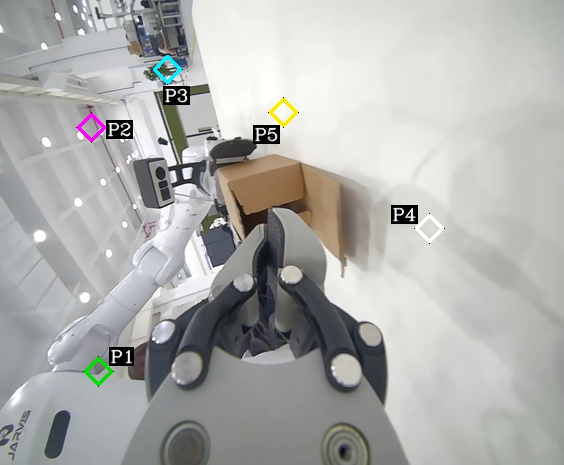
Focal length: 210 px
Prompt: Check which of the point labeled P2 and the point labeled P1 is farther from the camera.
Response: the point labeled P2

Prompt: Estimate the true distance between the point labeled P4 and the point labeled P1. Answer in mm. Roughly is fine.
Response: 720 mm

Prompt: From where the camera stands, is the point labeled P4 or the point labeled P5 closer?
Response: the point labeled P4

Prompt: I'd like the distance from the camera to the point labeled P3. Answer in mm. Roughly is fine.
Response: 5338 mm

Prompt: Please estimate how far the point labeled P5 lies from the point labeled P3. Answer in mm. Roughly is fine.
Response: 6975 mm

